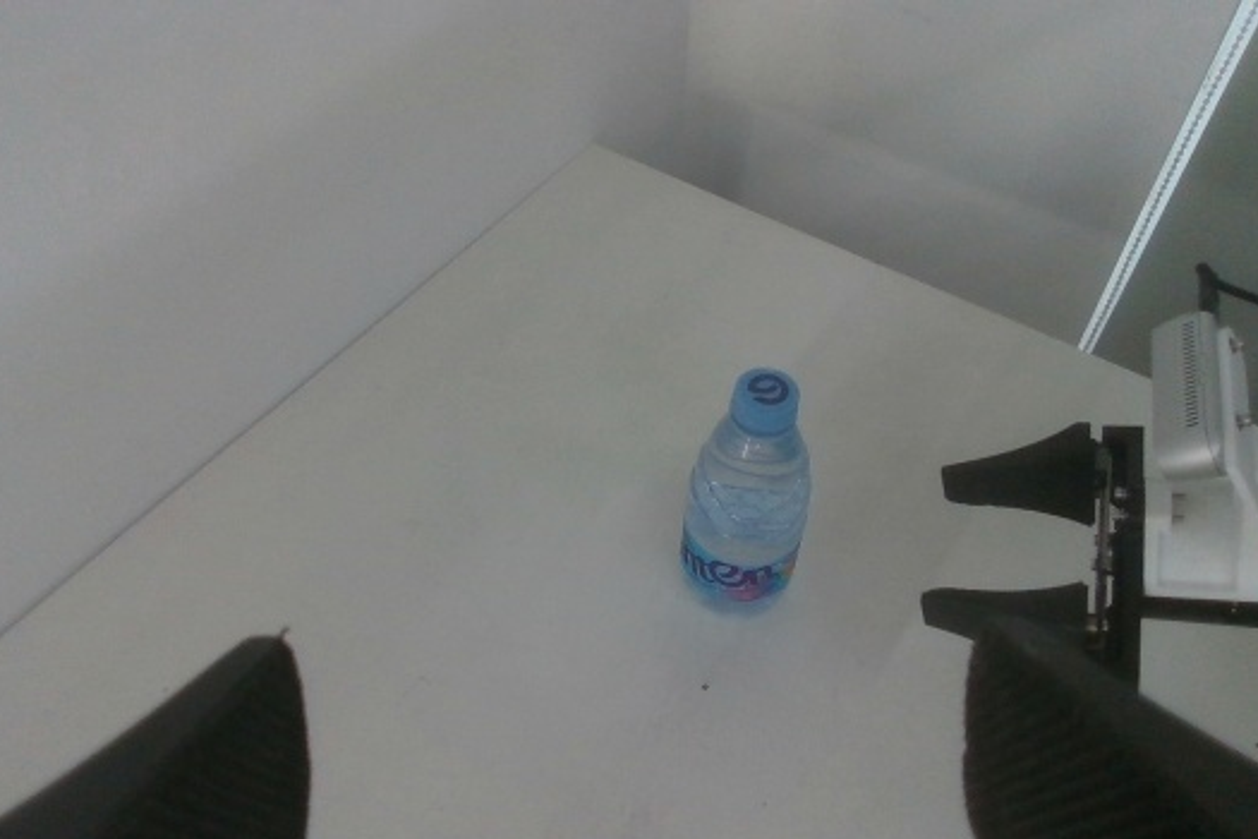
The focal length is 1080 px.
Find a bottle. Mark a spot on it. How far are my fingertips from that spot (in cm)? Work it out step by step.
Where the fingertips would meet: pixel (643, 698), depth ≈ 11.9 cm
Bottle: pixel (748, 504), depth ≈ 54.5 cm
Ahead = object depth - fingertip depth = 54.5 - 11.9 = 42.6 cm
Right of the fingertips ≈ 6.7 cm
Down from the fingertips ≈ 0.5 cm
Distance = √(ahead² + right² + down²) = √(42.6² + 6.7² + 0.5²) = 43.1 cm
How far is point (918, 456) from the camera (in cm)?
69.4
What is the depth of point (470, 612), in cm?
63.0
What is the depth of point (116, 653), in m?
0.619
